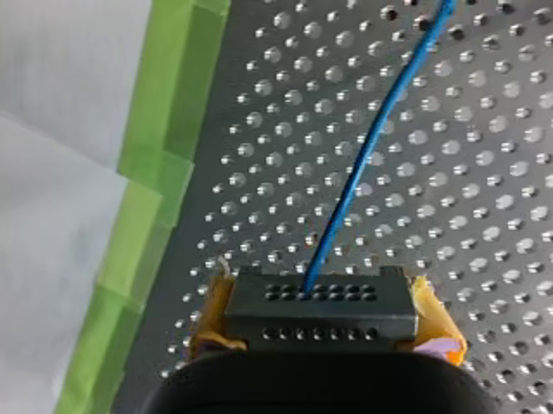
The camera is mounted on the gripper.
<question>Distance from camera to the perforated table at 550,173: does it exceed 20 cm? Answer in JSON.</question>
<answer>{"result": true}</answer>
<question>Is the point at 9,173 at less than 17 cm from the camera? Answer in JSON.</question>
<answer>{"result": false}</answer>
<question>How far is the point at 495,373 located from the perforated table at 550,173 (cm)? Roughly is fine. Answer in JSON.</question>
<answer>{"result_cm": 13}</answer>
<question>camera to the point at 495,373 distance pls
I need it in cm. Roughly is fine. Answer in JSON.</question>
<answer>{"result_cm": 31}</answer>
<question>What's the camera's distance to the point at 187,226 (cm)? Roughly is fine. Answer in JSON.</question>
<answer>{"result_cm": 35}</answer>
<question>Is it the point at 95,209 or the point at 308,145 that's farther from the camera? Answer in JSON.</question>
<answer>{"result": "point at 95,209"}</answer>
